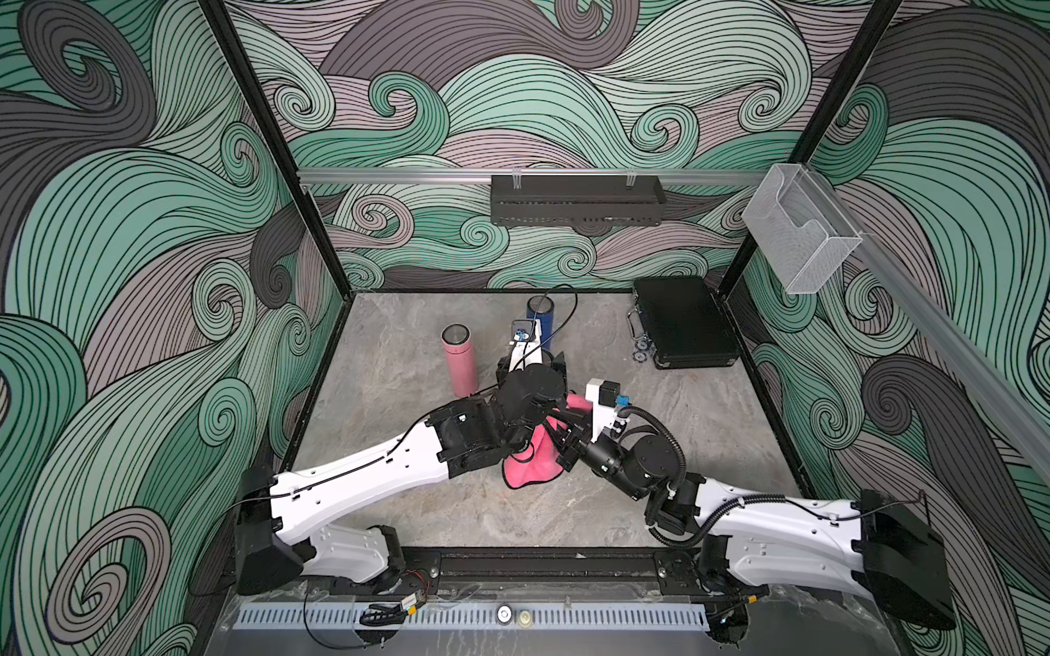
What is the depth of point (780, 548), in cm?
56.9
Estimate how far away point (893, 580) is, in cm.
40.9
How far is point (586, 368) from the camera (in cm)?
105.6
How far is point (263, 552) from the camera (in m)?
0.375
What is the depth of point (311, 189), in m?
1.015
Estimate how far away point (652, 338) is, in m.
1.066
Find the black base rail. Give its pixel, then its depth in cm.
(435, 570), 74.4 cm
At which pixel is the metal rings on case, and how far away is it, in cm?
(637, 326), 114.6 cm
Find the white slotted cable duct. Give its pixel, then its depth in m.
(619, 618), 0.707 m
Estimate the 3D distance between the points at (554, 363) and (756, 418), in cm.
65.6
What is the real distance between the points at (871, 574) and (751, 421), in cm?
57.2
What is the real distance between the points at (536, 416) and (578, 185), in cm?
67.5
